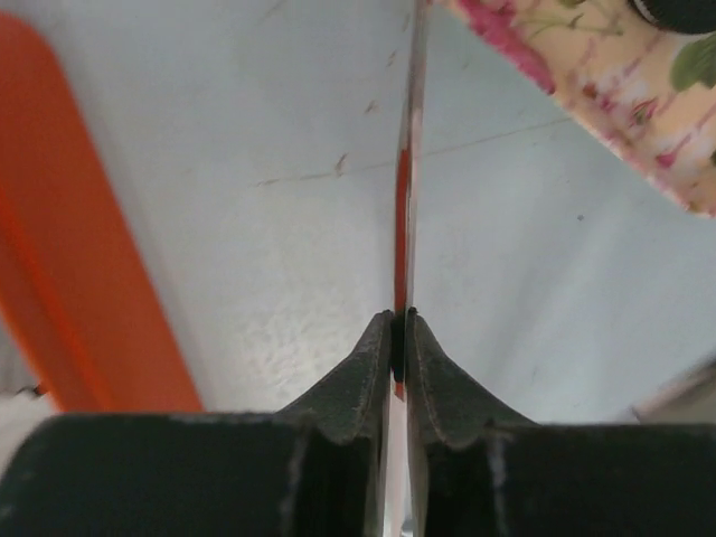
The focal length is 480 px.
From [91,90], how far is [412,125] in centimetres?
9.4

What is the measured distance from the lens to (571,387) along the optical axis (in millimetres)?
213

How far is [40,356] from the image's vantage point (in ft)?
0.378

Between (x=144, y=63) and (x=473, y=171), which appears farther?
(x=473, y=171)

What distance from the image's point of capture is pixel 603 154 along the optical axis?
0.535ft

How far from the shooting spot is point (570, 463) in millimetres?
31

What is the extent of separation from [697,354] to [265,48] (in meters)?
0.224

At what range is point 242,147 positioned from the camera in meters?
0.154

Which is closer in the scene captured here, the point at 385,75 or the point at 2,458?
the point at 385,75

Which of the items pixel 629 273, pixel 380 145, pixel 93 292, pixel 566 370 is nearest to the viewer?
pixel 93 292

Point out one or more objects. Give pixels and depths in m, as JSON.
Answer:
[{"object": "flower-patterned square tray", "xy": [640, 123], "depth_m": 0.154}]

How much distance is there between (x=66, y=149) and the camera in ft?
0.440

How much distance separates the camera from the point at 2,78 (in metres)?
0.114

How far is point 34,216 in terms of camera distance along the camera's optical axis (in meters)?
0.115

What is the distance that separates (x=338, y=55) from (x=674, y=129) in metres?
0.117

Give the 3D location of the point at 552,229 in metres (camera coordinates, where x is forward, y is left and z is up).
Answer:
(0.175, -0.073, 0.015)

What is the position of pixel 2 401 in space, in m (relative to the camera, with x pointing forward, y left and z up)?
(0.162, 0.112, -0.042)

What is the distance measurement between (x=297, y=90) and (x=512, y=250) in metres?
0.095
